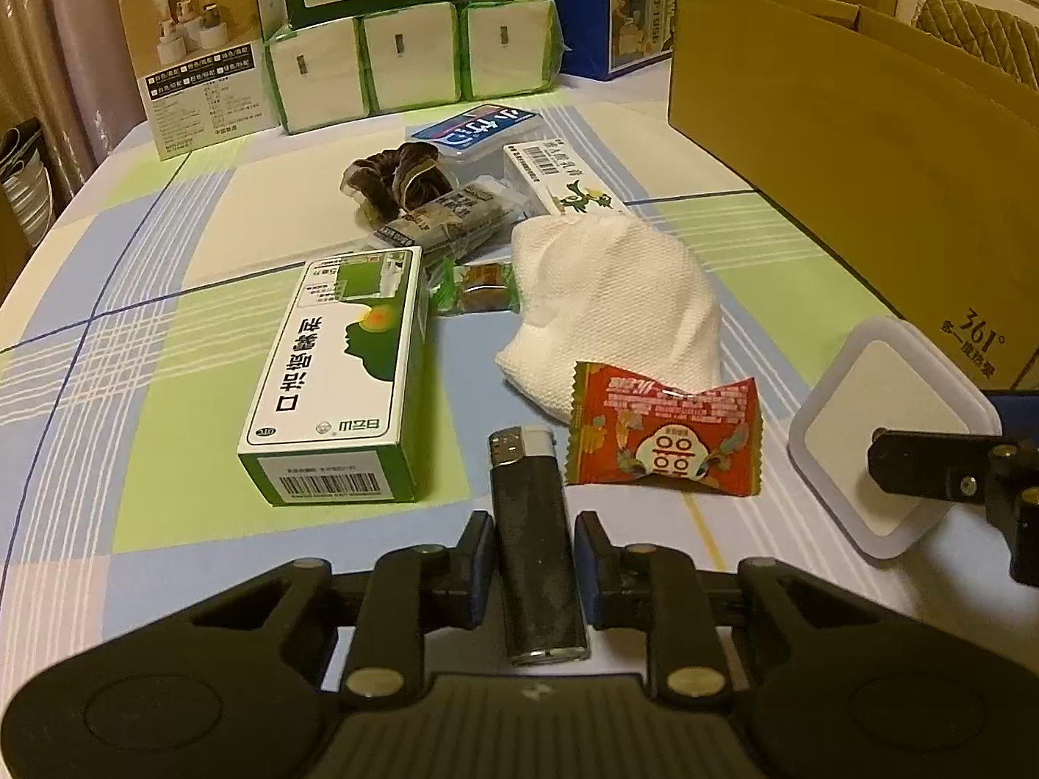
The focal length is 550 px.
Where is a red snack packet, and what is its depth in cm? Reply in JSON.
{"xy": [634, 428], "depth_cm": 18.0}
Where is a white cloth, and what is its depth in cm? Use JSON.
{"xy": [610, 289], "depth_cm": 19.9}
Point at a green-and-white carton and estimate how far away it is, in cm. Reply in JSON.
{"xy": [332, 425], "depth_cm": 16.8}
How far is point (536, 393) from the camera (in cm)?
20.1
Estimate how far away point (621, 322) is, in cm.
19.8
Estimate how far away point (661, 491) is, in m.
0.186
